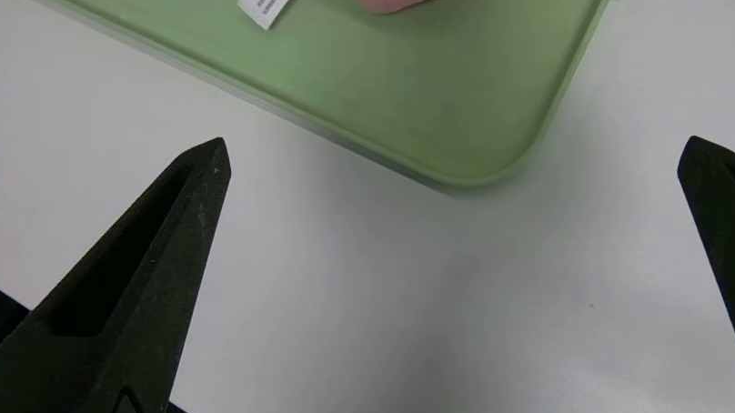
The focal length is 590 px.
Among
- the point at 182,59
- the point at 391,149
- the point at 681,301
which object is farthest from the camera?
the point at 182,59

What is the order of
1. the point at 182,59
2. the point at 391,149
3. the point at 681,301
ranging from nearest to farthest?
the point at 681,301 → the point at 391,149 → the point at 182,59

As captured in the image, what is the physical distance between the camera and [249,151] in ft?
0.941

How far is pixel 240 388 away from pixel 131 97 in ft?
0.509

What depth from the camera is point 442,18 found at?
0.887ft

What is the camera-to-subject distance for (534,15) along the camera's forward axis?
26.1 cm

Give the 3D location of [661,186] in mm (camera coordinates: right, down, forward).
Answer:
(124, -9, 241)

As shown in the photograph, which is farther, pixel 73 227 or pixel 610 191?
pixel 73 227

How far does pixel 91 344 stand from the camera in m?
0.074

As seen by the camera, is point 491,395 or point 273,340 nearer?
point 491,395

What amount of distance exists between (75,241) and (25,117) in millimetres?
75

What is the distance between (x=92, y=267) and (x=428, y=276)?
186 mm

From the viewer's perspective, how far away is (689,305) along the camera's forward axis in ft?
0.763

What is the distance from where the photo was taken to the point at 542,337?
9.62 inches

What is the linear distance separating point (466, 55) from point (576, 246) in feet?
0.323

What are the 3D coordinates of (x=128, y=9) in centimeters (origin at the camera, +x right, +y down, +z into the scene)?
(-12.4, -10.3, 31.1)

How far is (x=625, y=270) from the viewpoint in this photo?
240 mm

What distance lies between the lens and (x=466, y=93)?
0.264 meters

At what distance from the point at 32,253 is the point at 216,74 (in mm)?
132

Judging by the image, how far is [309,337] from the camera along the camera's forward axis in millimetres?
268

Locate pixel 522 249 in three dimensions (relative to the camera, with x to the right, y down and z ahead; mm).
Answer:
(67, 18, 251)

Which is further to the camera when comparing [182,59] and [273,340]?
[182,59]

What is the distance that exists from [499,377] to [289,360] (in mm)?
93
